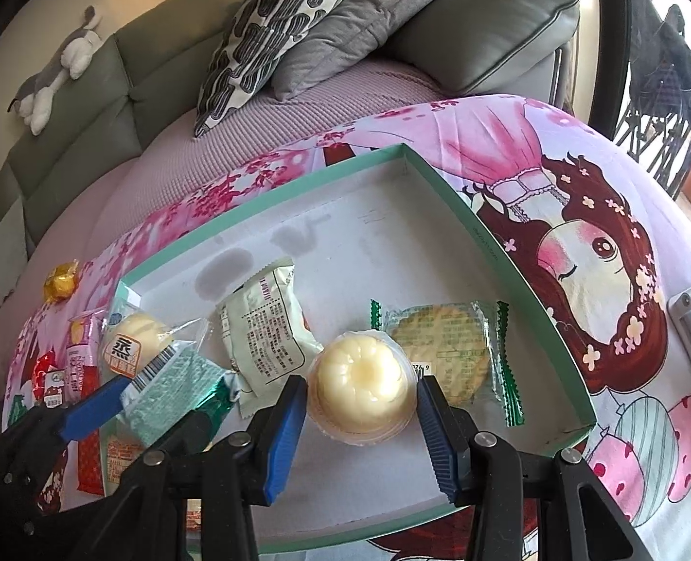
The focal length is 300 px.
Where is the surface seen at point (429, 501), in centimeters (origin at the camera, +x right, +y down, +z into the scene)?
(3.9, 10.3, 10.8)

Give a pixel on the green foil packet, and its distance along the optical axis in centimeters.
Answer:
(171, 388), 12.2 centimeters

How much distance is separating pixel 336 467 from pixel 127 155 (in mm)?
1085

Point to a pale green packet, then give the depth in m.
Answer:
(264, 335), 0.163 m

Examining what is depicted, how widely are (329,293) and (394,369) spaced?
0.106 meters

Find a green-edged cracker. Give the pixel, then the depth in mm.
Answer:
(444,345), 130 mm

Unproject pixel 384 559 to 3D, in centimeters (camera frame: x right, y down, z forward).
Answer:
(1.7, 13.2, 9.5)

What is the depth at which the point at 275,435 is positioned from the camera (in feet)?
0.255

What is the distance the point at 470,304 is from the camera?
0.136 m

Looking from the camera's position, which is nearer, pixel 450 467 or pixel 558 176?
pixel 450 467

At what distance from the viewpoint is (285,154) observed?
0.312 metres

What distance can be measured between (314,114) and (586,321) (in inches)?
15.40

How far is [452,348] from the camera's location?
0.420ft

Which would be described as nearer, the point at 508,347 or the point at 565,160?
the point at 508,347

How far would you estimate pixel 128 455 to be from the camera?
12.3 centimetres

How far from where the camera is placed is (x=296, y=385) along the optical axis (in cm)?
10.4

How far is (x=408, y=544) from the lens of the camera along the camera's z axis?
0.097m

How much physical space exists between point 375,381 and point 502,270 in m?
0.104

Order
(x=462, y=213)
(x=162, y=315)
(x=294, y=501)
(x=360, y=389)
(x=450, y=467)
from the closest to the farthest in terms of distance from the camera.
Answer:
(x=450, y=467) < (x=360, y=389) < (x=294, y=501) < (x=462, y=213) < (x=162, y=315)

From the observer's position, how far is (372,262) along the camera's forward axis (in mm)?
196

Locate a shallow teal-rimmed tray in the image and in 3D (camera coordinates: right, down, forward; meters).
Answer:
(499,263), at (0.084, -0.011, 0.148)
